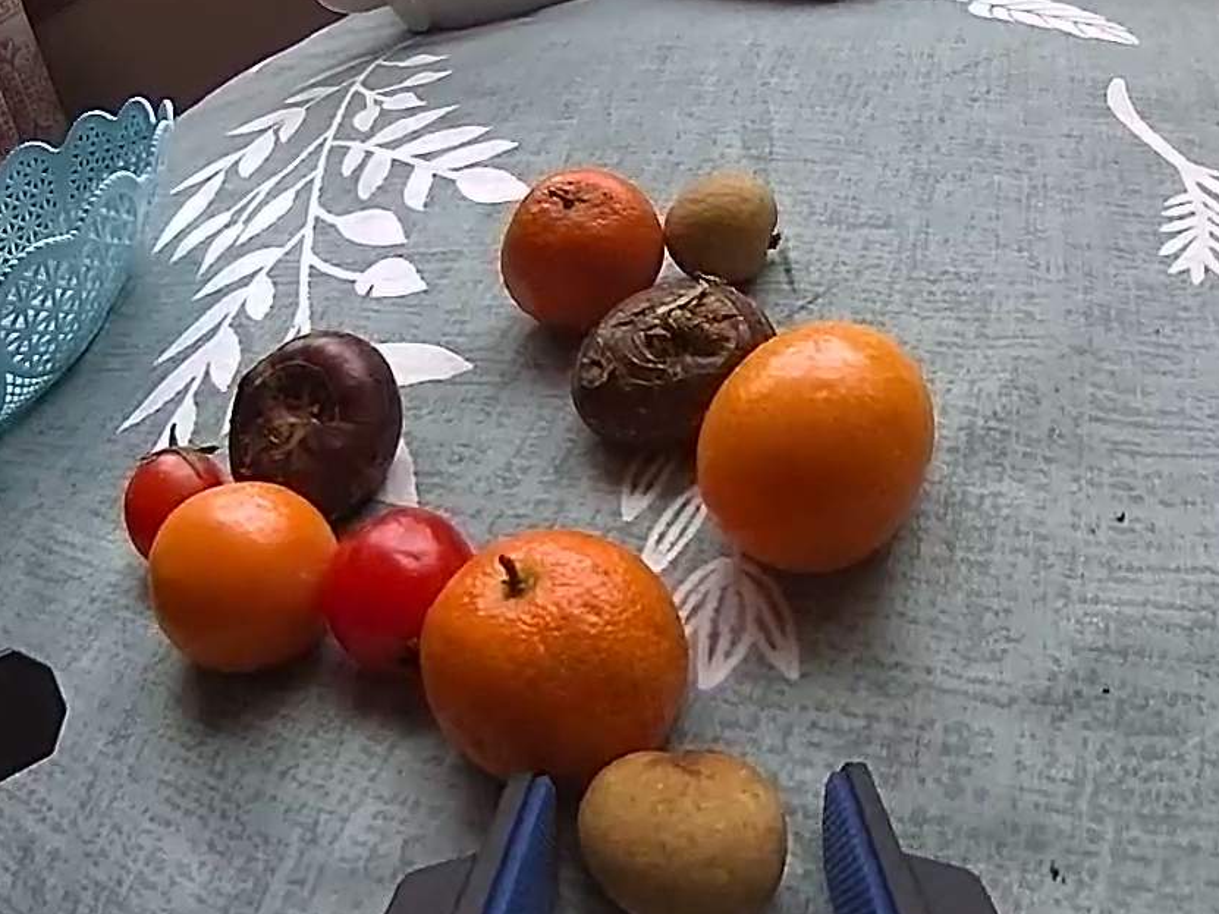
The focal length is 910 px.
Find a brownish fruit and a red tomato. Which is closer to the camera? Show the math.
Brownish fruit: pixel (662, 349), depth ≈ 16.9 cm
Red tomato: pixel (385, 575), depth ≈ 14.7 cm
Depths: 14.7 < 16.9
Closer: red tomato
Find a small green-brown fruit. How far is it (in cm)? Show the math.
Location: (685, 834)
Opposite edges: (580, 842), (785, 842)
Size in the image = 785 - 580 = 205 px
Physical size ≈ 2.6 cm
Distance = focal length · physical size / size in the image = 910 · 2.6 / 205 = 11.5 cm
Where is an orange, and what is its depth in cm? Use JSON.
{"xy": [816, 443], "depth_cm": 13.5}
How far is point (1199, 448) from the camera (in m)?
0.15
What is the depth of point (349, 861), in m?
0.13
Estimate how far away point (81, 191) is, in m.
0.31
